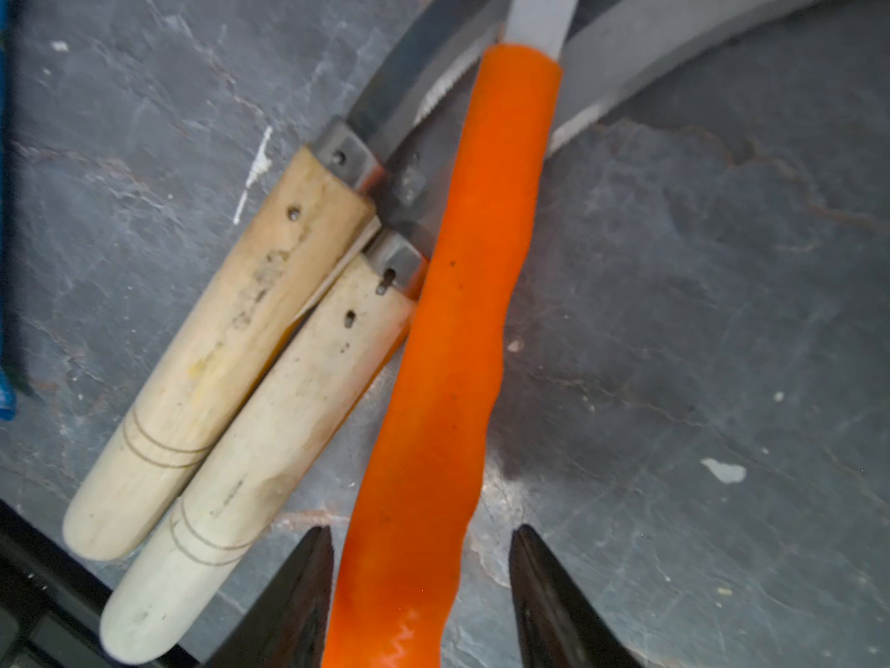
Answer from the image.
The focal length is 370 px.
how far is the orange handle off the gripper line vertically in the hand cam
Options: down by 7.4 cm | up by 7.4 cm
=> up by 7.4 cm
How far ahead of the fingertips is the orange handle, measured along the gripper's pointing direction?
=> 1.5 cm
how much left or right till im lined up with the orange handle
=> right by 1.2 cm
